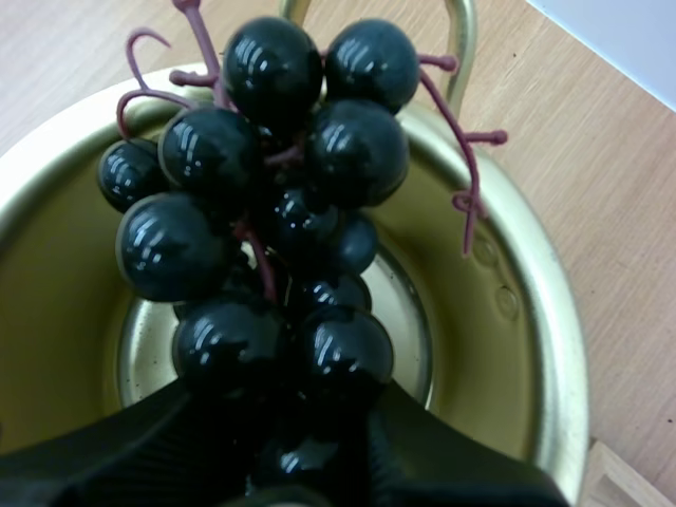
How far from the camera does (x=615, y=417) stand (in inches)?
6.52

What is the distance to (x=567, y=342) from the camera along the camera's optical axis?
0.10 metres

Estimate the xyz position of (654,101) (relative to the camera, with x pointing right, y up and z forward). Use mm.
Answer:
(145, 72, 189)

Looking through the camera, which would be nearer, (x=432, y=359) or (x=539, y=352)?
(x=539, y=352)

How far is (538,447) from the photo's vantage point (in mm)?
95

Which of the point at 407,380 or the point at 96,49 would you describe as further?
the point at 96,49

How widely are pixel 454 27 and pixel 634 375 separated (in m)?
0.16

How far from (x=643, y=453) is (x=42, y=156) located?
0.23 m

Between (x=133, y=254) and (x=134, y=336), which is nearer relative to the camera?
(x=133, y=254)

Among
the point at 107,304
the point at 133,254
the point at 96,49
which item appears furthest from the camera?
the point at 96,49

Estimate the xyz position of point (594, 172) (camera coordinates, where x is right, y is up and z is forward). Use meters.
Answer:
(0.114, 0.038, 0.183)

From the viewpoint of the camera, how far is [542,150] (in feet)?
0.60

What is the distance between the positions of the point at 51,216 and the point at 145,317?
6.1cm

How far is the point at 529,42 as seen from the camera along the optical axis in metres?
0.19

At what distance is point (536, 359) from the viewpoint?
3.93 inches

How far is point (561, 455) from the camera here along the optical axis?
92mm

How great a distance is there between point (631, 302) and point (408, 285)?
9.8 cm

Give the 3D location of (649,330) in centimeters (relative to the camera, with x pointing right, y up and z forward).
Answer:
(13.0, -3.1, 17.2)

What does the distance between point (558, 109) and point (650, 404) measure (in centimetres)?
13.3

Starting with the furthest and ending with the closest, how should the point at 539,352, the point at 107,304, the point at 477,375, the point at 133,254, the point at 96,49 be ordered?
the point at 96,49, the point at 107,304, the point at 477,375, the point at 539,352, the point at 133,254

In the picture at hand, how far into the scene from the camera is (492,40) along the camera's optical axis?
19.3cm

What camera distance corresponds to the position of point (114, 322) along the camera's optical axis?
0.500ft
